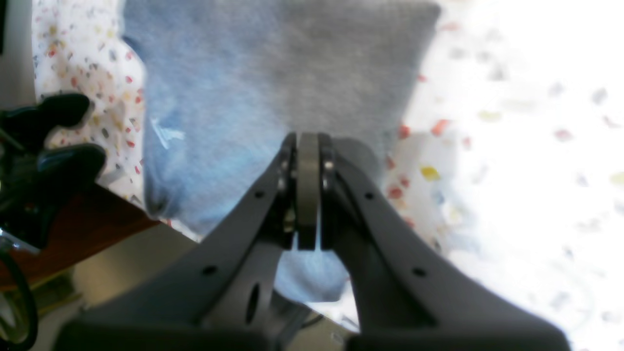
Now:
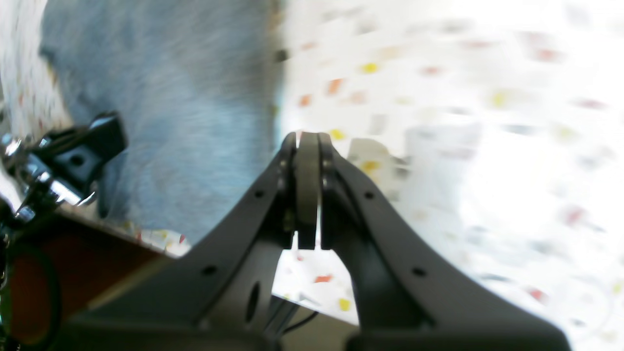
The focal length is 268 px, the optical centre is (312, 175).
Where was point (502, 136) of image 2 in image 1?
[618, 215]
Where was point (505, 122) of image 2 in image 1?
out of view
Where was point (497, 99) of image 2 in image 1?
out of view
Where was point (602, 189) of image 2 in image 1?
out of view
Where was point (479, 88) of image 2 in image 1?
[610, 163]
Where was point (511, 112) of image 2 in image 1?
out of view
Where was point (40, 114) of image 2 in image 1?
[76, 73]
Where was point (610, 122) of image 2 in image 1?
out of view
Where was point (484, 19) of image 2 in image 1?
out of view
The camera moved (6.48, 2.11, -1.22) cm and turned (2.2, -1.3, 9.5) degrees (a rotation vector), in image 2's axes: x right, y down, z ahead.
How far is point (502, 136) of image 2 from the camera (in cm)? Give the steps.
Same point in image 1: (618, 215)
Lens distortion: too large to triangulate
Depth by eye ~ 15.1 cm
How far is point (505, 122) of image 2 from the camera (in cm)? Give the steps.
Same point in image 1: out of view, so can't triangulate
Depth by eye ~ 14.8 cm
